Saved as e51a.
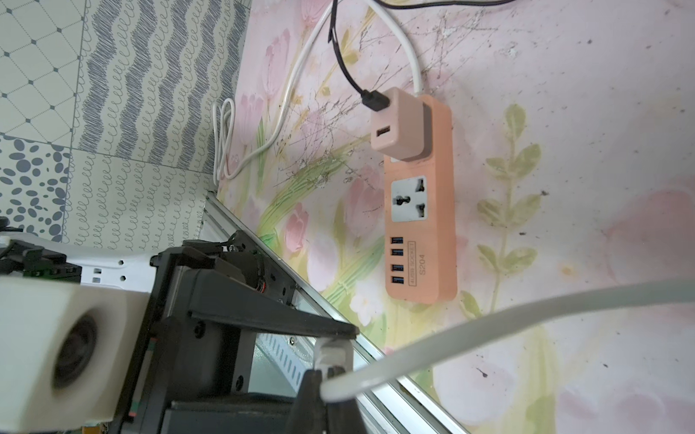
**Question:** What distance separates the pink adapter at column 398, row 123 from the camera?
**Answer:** Depth: 208 mm.

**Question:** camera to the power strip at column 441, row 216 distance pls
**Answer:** Roughly 237 mm.

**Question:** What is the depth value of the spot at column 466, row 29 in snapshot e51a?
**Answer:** It's about 258 mm away.

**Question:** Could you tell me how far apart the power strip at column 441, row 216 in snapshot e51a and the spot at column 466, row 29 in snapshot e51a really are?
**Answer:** Roughly 154 mm in a straight line.

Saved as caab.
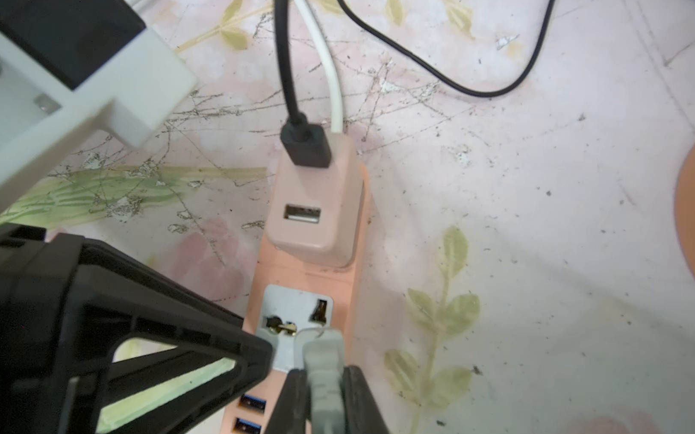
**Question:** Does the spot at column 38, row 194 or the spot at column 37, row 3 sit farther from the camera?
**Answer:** The spot at column 38, row 194 sits farther back.

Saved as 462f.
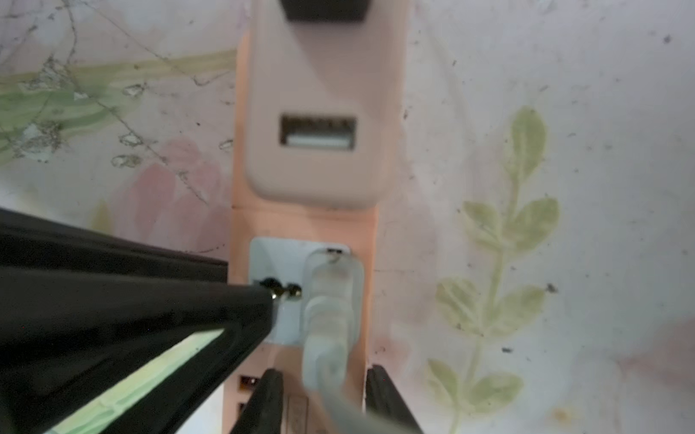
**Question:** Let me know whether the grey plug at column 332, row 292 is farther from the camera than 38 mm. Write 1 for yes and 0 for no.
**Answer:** 1

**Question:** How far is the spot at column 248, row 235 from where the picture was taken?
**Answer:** Maybe 94 mm.

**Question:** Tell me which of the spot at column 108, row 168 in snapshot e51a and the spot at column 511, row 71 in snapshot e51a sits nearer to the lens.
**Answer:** That would be the spot at column 511, row 71 in snapshot e51a.

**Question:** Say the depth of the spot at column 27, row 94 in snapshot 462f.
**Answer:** The camera is 125 mm from the spot at column 27, row 94 in snapshot 462f.

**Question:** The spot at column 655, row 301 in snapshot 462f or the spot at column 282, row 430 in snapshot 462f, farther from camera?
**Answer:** The spot at column 655, row 301 in snapshot 462f is deeper.

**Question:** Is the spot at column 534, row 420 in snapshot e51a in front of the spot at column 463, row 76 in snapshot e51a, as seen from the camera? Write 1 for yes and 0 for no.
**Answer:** 1

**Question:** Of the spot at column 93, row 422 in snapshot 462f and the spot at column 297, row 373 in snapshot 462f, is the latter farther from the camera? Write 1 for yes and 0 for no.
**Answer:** 0

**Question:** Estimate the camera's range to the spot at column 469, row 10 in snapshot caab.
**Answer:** 195 mm or so.

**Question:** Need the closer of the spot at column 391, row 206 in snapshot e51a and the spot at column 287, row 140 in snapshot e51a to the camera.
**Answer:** It looks like the spot at column 391, row 206 in snapshot e51a is nearer.

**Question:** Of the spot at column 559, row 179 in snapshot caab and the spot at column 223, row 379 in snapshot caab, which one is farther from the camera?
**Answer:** The spot at column 559, row 179 in snapshot caab.

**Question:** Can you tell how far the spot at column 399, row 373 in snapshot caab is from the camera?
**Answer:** Somewhere near 149 mm.

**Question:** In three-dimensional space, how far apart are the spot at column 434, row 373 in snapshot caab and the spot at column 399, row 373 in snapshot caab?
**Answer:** approx 17 mm

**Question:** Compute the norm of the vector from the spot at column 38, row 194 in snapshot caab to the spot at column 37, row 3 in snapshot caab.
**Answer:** Approximately 216 mm.

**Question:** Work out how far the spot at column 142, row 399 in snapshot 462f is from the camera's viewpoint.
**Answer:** It's 71 mm away.

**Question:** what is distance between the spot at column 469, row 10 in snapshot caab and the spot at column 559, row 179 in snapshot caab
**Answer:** I get 116 mm.

